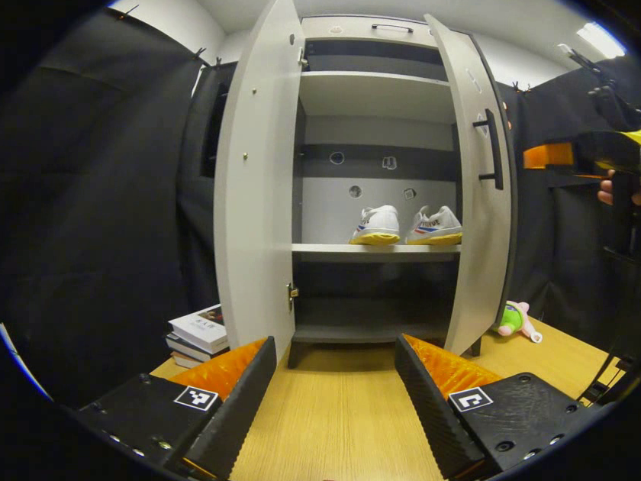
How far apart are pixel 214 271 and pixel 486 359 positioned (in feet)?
3.205

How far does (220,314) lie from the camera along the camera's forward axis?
598mm

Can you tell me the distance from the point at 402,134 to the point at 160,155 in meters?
0.885

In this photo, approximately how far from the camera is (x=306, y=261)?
70.2 cm

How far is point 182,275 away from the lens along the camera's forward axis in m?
0.893

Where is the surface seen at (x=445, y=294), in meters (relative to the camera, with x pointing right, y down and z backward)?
(0.367, 0.186, -0.642)

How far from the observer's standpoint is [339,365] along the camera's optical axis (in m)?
0.506

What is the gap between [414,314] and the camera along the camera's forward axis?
20.55 inches

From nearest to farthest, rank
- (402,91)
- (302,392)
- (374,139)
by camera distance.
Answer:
(302,392) → (402,91) → (374,139)

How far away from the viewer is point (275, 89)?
1.000 ft

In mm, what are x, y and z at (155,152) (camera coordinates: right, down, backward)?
(-643, -369, -716)

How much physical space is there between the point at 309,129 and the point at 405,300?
0.642 m

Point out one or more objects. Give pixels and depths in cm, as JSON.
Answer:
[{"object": "shoe cabinet", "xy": [377, 94], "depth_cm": 51.3}]

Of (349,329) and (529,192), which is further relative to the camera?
(529,192)

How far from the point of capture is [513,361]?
37.6cm

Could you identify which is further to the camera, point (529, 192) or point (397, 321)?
point (529, 192)

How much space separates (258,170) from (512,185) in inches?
18.90

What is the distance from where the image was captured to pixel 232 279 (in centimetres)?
22.7
